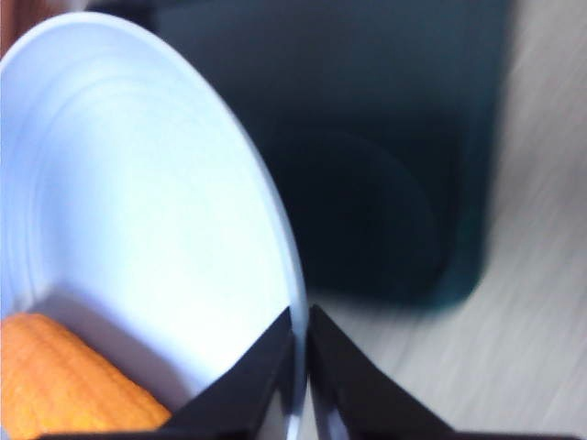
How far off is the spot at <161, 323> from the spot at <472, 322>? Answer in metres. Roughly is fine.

0.13

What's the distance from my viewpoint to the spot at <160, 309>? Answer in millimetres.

173

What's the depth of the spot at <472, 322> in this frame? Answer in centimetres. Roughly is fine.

16

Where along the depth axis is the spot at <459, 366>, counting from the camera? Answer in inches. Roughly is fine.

7

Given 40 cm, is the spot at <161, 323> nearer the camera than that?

Yes

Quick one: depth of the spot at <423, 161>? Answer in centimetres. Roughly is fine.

17

